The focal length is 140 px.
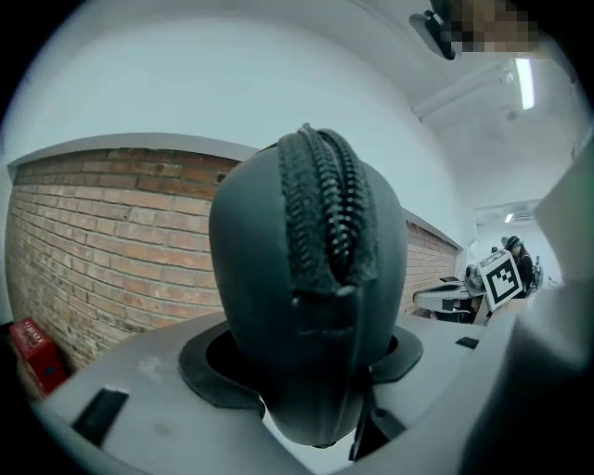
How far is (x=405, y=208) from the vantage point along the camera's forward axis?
2.029 ft

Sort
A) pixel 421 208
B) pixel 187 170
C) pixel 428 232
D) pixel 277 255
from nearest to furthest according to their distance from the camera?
pixel 277 255 → pixel 187 170 → pixel 421 208 → pixel 428 232

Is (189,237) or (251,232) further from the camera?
(189,237)

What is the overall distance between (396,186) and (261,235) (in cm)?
77.8

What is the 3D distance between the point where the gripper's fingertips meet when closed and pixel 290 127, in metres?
0.498

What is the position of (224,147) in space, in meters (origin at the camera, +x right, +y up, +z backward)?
(-0.224, 0.265, -0.345)

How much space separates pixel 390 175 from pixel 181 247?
911mm

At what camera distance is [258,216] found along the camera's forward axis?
6.3 centimetres

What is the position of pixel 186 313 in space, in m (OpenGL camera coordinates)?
(-0.381, -0.254, -0.361)

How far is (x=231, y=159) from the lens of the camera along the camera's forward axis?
0.408 meters

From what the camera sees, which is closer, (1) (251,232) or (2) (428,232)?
(1) (251,232)

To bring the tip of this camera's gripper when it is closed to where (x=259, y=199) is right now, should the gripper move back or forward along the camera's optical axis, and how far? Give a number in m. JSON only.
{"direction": "back", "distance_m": 0.045}

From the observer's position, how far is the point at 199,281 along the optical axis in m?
0.390

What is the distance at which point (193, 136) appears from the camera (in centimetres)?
28.2

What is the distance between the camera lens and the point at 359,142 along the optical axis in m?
0.513

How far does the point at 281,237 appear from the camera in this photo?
62mm

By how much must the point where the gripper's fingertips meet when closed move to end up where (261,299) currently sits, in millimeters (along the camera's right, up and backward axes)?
(-27, 23, 47)

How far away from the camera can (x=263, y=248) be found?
6.2 centimetres

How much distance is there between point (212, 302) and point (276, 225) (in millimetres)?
494

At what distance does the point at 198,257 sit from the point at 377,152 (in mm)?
856

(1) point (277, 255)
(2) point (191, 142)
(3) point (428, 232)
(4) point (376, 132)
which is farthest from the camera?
(3) point (428, 232)

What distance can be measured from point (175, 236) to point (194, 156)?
290mm

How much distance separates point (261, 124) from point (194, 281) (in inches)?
21.17

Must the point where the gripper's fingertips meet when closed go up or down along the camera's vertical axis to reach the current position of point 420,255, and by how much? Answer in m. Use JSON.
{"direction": "down", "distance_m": 0.096}

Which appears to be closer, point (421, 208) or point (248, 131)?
point (248, 131)

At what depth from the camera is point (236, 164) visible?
45.3 centimetres

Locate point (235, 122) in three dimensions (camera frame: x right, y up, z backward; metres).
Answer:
(-0.189, 0.335, -0.321)
